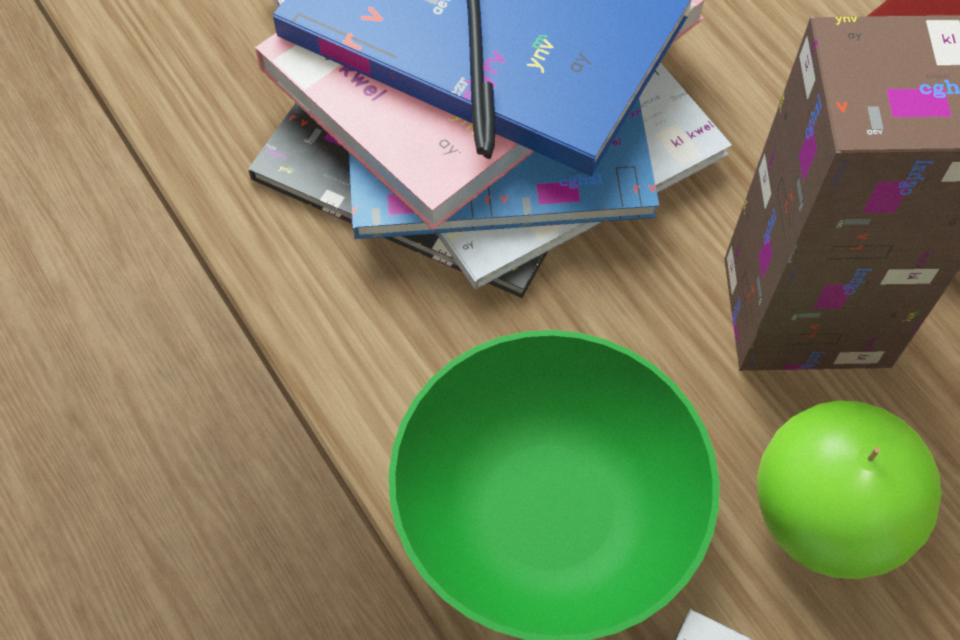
(1) How far is the box at x=852, y=198 from where the picture was taken? Reply in plain English.
Solution: Relative to the camera, the box at x=852, y=198 sits at a depth of 49.2 centimeters.
(2) Work out how far the bowl at x=554, y=486 is from the camera's viewpoint. Reply in plain English.
Solution: The distance between the lens and the bowl at x=554, y=486 is 59.6 centimeters.
(3) Need to know the nearer one: the spot at x=783, y=206 or the book at x=529, y=59. Reply in plain English.
Solution: In the depth comparison of the spot at x=783, y=206 and the book at x=529, y=59, the closer one is the spot at x=783, y=206.
